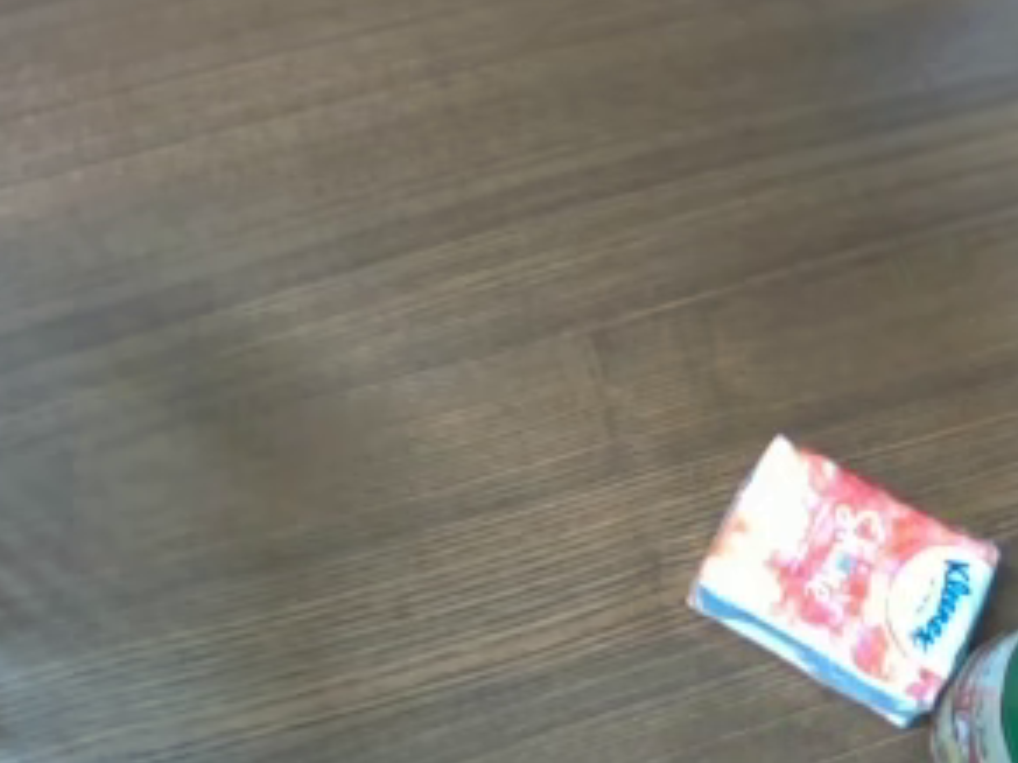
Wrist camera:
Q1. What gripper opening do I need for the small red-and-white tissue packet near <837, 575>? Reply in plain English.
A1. To fit around the small red-and-white tissue packet near <837, 575>, the fingers should spread 0.074m.

